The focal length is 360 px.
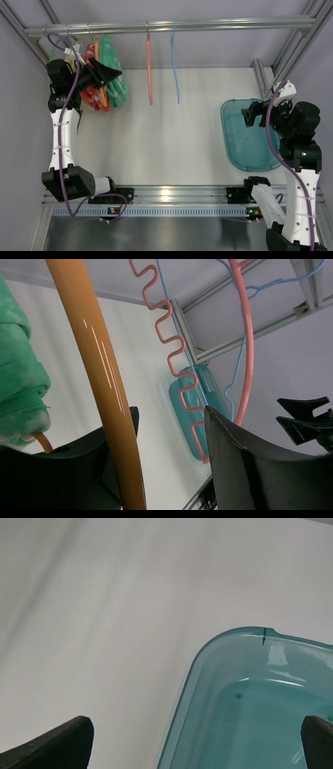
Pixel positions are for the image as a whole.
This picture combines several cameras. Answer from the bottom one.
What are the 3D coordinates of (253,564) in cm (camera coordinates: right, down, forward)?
(14.5, -13.0, 59.0)

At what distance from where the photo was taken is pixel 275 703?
18.47 inches

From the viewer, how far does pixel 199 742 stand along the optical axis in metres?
0.452

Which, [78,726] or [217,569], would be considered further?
[217,569]

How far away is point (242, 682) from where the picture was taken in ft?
1.598

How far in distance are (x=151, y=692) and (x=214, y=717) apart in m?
0.095

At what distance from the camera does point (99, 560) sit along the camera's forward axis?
2.062 ft

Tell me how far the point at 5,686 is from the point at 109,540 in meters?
0.298

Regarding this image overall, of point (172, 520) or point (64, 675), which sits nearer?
point (64, 675)

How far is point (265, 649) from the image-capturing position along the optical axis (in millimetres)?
443

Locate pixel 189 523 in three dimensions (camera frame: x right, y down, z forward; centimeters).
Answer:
(4.2, -21.2, 64.9)

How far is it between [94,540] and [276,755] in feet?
1.538

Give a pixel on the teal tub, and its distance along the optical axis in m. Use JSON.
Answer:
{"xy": [278, 726], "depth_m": 0.453}

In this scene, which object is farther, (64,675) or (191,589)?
(191,589)

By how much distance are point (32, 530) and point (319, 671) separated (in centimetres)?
54.9

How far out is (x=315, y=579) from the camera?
56.3cm

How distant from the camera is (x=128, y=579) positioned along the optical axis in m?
0.601

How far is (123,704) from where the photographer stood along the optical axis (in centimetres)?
49.7
